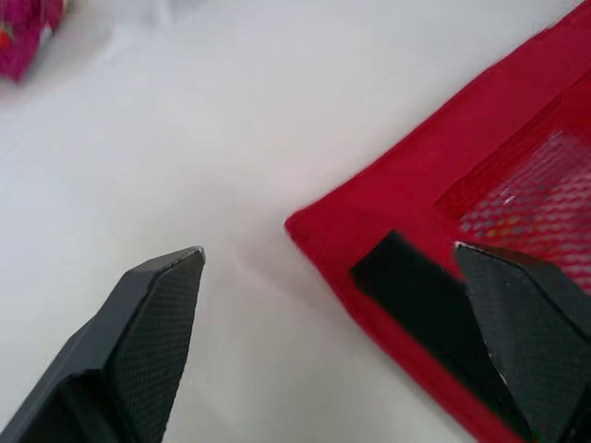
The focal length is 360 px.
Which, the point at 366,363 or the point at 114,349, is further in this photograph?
the point at 366,363

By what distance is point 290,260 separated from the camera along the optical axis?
0.143 meters

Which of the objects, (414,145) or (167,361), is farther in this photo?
(414,145)

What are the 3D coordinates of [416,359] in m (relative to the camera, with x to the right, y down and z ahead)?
(0.038, 0.044, 0.115)

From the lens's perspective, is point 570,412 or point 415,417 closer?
point 570,412

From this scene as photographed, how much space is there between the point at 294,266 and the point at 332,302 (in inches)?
0.81

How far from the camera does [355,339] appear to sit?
0.400 feet

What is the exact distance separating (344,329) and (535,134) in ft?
0.444

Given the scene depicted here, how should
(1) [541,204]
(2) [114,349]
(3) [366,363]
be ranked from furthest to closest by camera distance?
(1) [541,204] → (3) [366,363] → (2) [114,349]

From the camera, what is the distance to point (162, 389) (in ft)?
0.236

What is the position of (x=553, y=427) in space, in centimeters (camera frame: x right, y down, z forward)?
(4.5, 3.7, 6.4)

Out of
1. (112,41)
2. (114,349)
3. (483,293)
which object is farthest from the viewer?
(112,41)

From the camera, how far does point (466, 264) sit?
0.313 feet

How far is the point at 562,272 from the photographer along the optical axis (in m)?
0.071

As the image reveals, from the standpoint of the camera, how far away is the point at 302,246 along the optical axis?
0.481 feet

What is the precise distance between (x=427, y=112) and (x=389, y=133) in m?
0.021

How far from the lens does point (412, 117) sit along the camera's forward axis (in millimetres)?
167

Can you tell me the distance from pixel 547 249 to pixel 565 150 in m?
0.055

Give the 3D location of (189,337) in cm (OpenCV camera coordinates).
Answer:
(-2.7, 2.9, 9.0)

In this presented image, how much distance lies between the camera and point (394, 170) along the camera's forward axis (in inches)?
6.62

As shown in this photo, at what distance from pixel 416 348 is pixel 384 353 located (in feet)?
0.034

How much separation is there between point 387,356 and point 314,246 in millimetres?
50

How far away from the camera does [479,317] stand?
0.091m
